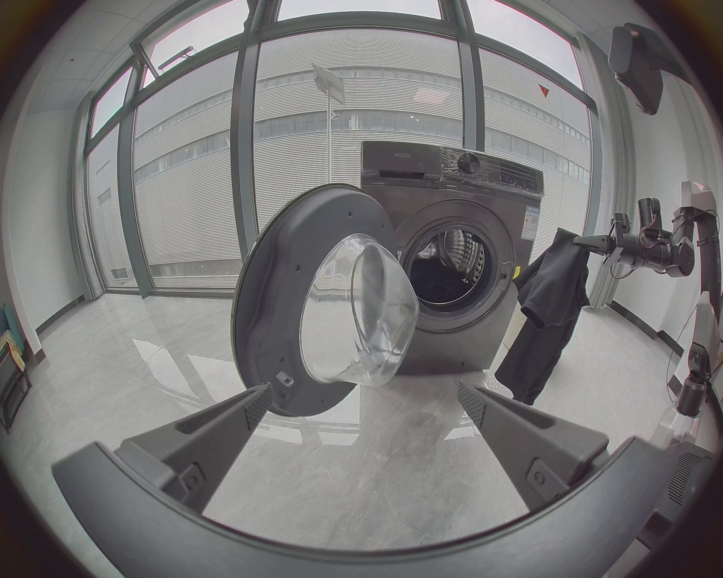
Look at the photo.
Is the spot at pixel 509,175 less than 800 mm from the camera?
yep
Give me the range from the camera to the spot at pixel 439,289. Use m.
approximately 0.743 m
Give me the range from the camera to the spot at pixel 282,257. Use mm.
approximately 210 mm
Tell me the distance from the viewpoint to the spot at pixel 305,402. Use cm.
approximately 29.1 cm
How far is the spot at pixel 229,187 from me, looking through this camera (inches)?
approximately 43.1 in
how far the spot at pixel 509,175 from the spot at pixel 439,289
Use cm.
approximately 47.2 cm
